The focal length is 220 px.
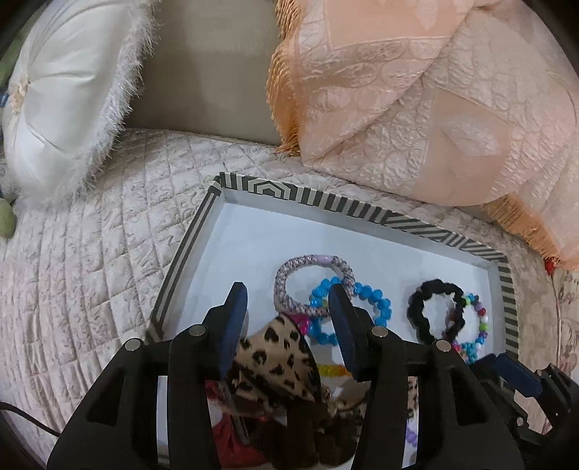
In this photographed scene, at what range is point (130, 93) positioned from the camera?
0.149 metres

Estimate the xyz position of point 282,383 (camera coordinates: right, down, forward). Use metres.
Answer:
(-0.002, 0.077, 0.100)

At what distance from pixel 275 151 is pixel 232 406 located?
263mm

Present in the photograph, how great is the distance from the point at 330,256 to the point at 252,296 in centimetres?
6.8

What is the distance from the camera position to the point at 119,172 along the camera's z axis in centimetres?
21.9

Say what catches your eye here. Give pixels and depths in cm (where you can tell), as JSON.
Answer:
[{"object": "lilac bead", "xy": [324, 260], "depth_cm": 17.5}, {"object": "peach fringed blanket", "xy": [416, 98], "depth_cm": 16.5}, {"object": "multicoloured bead bracelet", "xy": [481, 324]}, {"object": "leopard-print fabric bow", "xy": [279, 356], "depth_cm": 10.3}, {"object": "round white fringed cushion", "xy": [62, 90]}, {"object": "bright blue beaded bracelet", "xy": [379, 305]}]

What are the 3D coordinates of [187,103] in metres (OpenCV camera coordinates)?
(-0.143, -0.193, 0.257)

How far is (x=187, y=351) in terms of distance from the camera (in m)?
0.064

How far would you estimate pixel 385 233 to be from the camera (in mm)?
191

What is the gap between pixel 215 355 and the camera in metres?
0.067

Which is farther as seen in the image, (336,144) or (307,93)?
(336,144)

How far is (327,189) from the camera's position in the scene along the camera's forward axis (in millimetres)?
234

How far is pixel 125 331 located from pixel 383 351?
0.186 m

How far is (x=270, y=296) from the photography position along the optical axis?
0.531 feet

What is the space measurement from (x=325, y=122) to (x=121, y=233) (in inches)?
9.27

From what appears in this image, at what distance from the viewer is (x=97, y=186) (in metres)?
0.203

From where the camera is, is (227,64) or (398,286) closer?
(398,286)

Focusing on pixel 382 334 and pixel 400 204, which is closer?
pixel 382 334
